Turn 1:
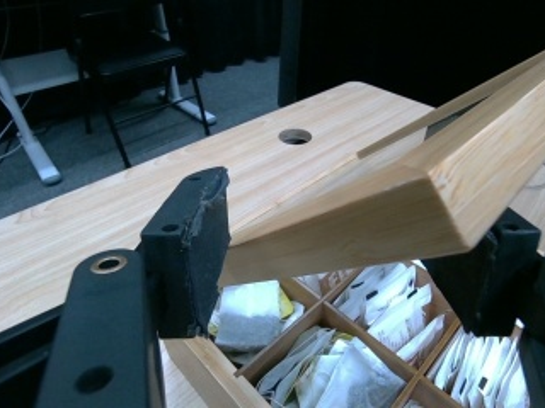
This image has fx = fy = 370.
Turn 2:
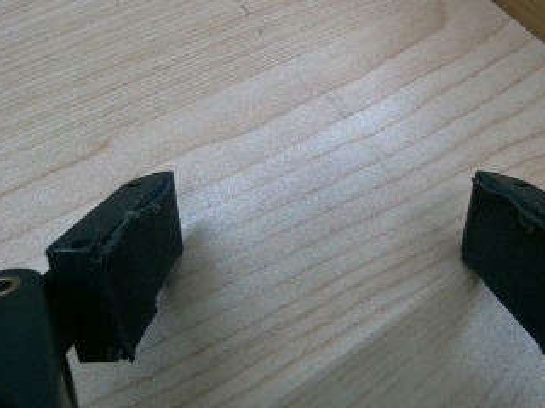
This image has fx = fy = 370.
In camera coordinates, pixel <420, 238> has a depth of 9.9cm.
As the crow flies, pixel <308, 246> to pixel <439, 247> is 3.6cm.
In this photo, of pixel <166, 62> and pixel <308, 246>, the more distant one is pixel <166, 62>.
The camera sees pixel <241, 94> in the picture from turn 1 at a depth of 242.2cm.
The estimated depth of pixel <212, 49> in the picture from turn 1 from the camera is 266.5cm.
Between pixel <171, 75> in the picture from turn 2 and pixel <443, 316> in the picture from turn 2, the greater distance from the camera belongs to pixel <171, 75> in the picture from turn 2.
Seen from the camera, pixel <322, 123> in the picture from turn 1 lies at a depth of 58.3cm.
